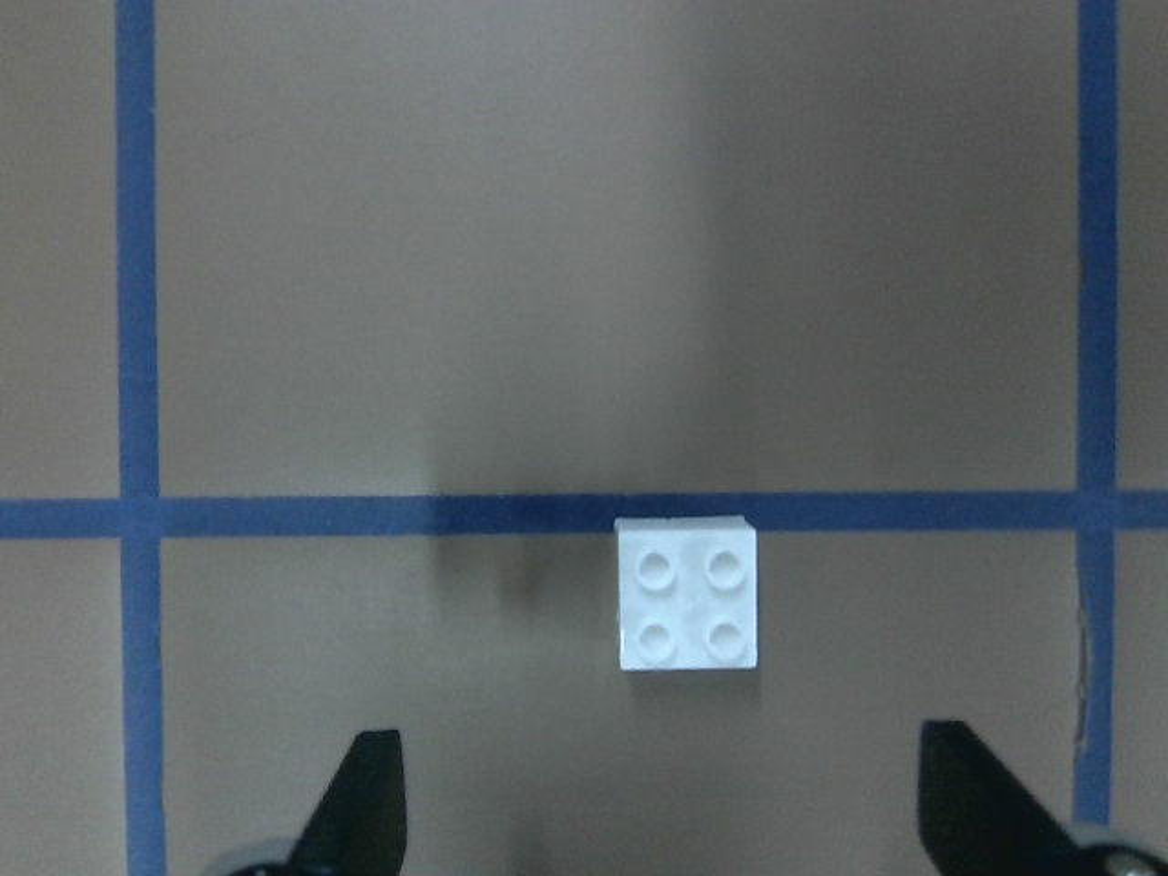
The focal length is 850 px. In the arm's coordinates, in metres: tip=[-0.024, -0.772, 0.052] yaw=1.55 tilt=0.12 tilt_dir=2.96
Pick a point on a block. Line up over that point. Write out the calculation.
Block: at (687, 566)
Where the gripper would land: (636, 671)
Offset right in the image ≈ 0.010 m
Offset up in the image ≈ 0.029 m
Image right, in the arm's axes = (cos(yaw), sin(yaw)) = (cos(1.55), sin(1.55)) = (0.021, 1.000)
Image up, in the arm's axes = (-sin(yaw), cos(yaw)) = (-1.000, 0.021)
Move = offset right × image right + offset up × image up = 0.010 × (0.021, 1.000) + 0.029 × (-1.000, 0.021) = (-0.029, 0.011) m
Target = tip + move = (-0.024, -0.772) + (-0.029, 0.011) = (-0.053, -0.761) m
Length of the move = √((-0.029)² + 0.011²) = 0.031 m
Lined up before moving (within 0.02 m)? 0.031 ≥ 0.02, so no
